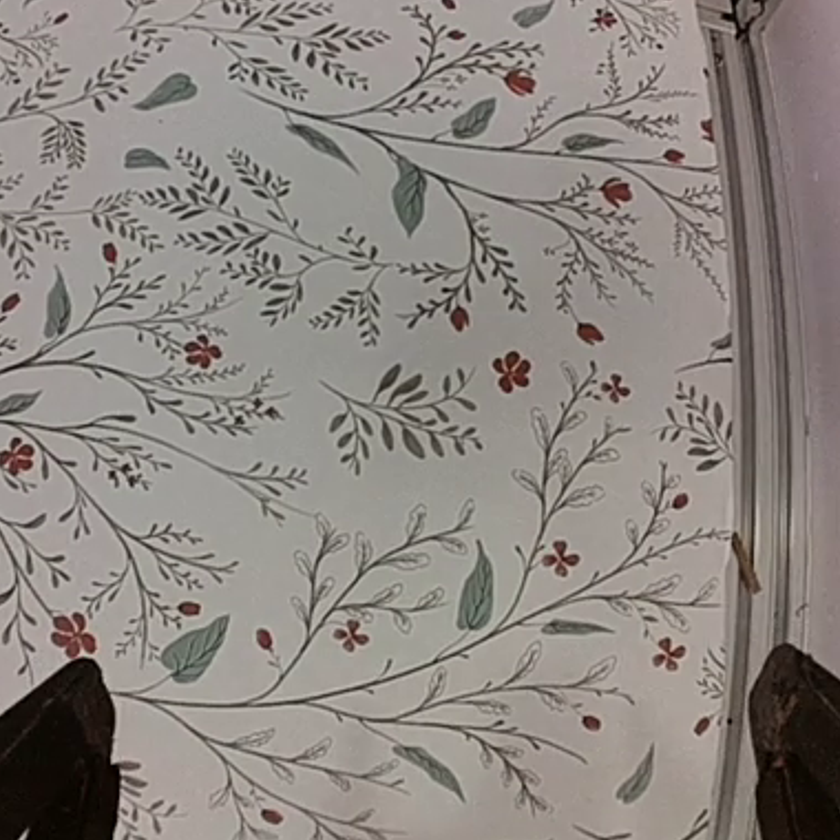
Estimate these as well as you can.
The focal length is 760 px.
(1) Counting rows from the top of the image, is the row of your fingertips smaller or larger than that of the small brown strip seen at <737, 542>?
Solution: Larger
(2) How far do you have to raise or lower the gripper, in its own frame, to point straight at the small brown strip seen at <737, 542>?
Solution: Down 12.4 cm
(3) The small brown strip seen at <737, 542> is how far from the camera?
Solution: 29.6 cm
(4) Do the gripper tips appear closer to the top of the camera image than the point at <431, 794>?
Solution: Yes
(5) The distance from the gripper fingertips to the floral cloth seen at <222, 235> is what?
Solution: 25.7 cm
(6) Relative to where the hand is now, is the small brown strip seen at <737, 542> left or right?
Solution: Right
